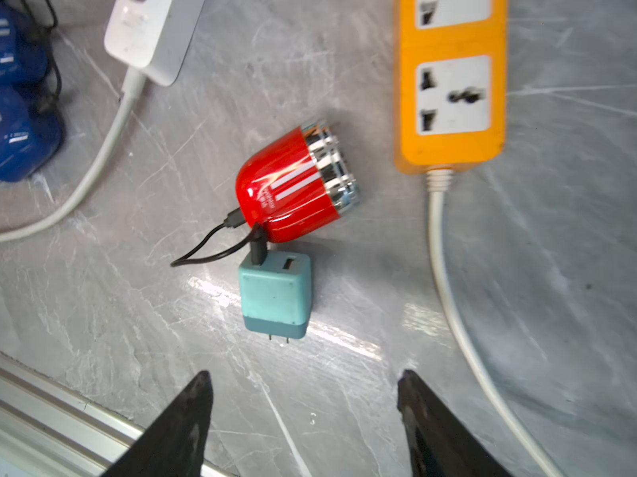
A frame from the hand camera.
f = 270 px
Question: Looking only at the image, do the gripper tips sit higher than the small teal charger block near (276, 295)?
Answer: no

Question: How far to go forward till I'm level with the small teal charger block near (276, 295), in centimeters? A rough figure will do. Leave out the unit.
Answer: 6

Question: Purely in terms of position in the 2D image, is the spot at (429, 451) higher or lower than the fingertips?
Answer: lower

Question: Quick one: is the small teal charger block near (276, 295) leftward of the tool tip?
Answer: yes

